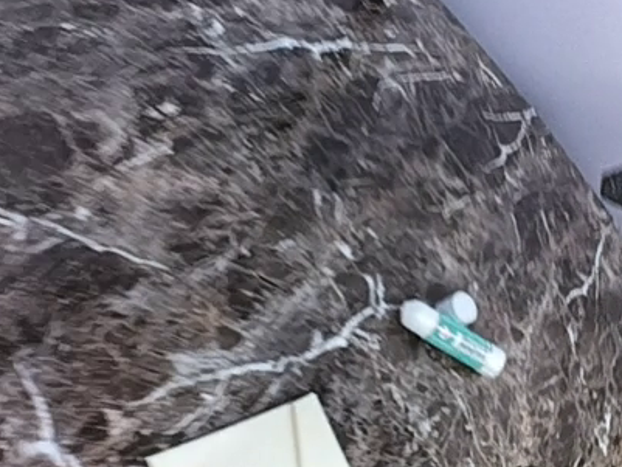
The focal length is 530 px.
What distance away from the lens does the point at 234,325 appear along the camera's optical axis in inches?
12.58

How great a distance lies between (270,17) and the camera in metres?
0.474

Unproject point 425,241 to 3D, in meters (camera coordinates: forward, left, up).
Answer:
(0.426, -0.093, -0.006)

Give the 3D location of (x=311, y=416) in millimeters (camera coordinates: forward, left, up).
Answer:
(308, 1, -110)

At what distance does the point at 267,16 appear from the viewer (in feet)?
1.556

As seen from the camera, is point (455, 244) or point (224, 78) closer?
point (224, 78)

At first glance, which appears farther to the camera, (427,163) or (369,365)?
(427,163)

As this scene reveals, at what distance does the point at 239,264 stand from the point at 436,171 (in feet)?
0.729

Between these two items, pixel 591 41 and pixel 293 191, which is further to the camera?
pixel 591 41

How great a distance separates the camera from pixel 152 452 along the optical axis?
0.859ft

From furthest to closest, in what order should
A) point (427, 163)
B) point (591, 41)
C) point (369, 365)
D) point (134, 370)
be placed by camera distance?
1. point (591, 41)
2. point (427, 163)
3. point (369, 365)
4. point (134, 370)

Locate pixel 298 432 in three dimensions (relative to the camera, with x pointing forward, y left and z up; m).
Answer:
(0.300, 0.009, -0.117)

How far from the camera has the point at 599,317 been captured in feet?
1.597

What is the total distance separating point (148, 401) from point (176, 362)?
29 mm

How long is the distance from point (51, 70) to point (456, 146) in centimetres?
37.2

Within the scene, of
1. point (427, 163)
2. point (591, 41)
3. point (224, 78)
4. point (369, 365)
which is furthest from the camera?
point (591, 41)

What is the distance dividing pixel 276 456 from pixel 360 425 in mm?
62

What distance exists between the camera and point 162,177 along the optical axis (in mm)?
344

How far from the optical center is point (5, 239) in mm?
276

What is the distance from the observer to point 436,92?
0.538 meters

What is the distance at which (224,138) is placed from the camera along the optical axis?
1.257 feet

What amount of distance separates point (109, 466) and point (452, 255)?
1.006 feet

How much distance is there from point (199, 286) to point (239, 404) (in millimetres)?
75
